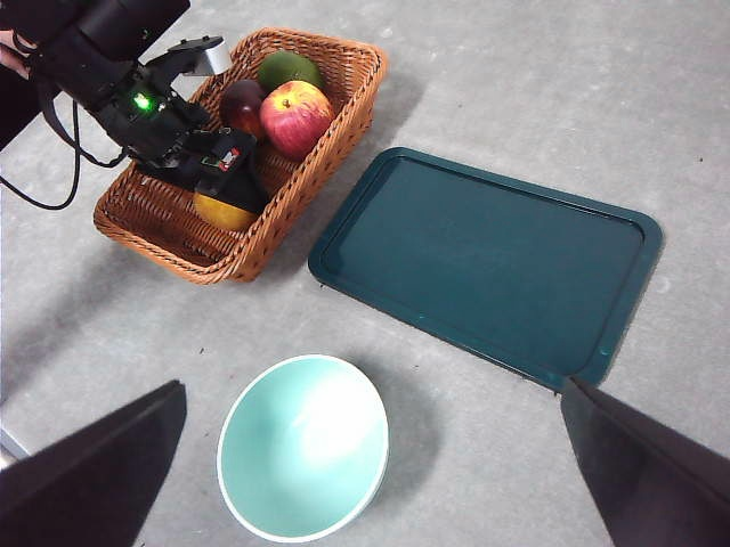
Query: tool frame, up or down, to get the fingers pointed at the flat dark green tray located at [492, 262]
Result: down
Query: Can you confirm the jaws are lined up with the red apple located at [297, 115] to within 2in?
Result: no
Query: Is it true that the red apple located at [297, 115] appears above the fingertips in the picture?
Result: yes
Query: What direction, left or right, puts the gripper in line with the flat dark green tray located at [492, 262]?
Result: right
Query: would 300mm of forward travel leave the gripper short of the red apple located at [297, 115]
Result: yes
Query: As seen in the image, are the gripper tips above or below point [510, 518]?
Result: above
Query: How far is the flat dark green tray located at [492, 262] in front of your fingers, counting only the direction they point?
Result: 30.1cm
